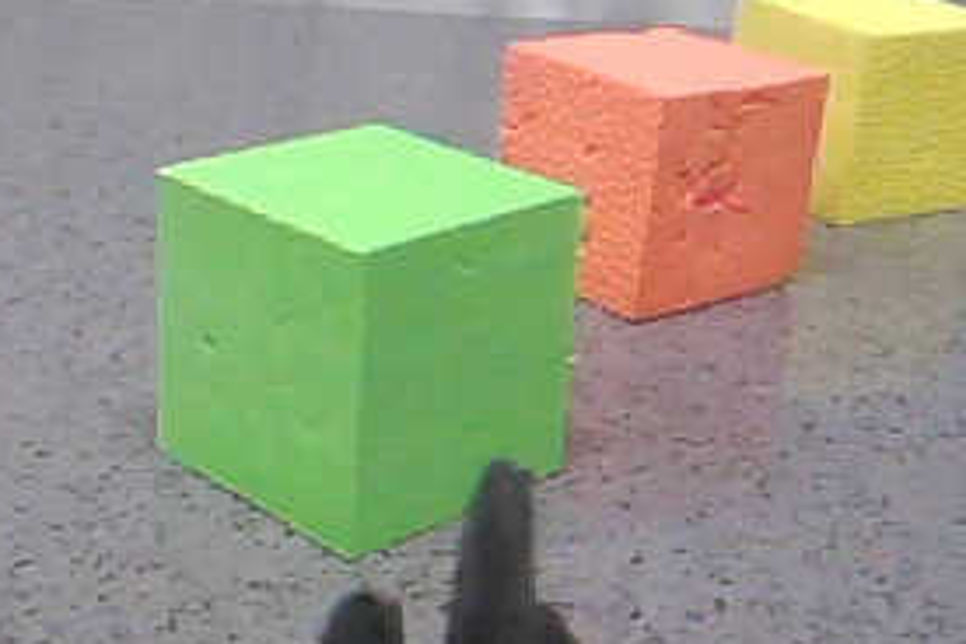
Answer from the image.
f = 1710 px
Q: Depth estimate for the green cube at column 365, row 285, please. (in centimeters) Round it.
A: 30cm
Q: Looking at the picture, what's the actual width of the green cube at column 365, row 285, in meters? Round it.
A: 0.08m
